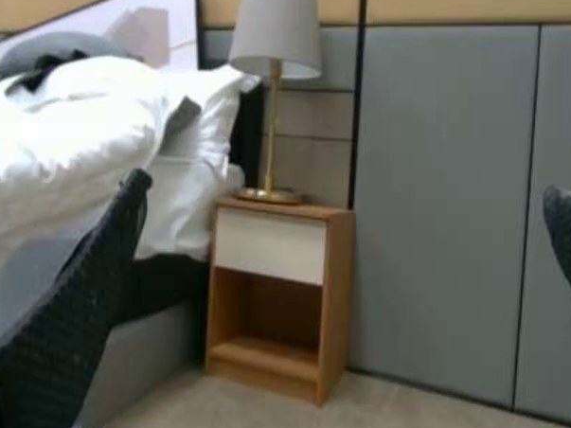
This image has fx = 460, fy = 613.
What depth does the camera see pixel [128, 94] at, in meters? 1.25
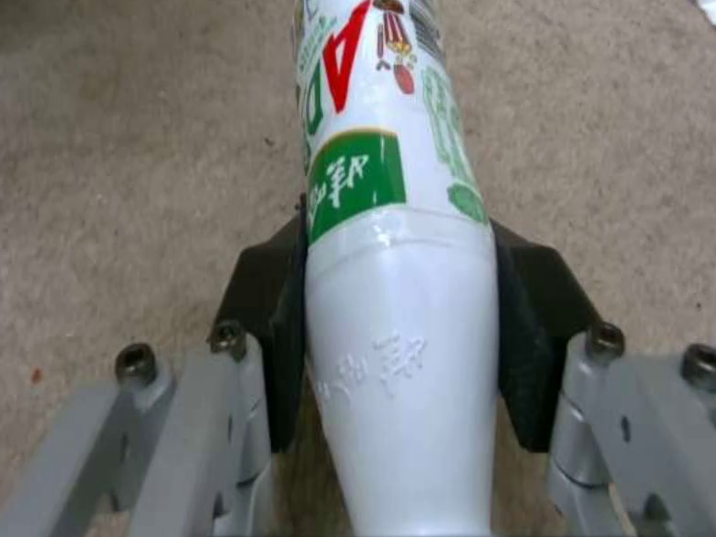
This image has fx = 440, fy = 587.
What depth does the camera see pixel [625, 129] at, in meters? 0.18
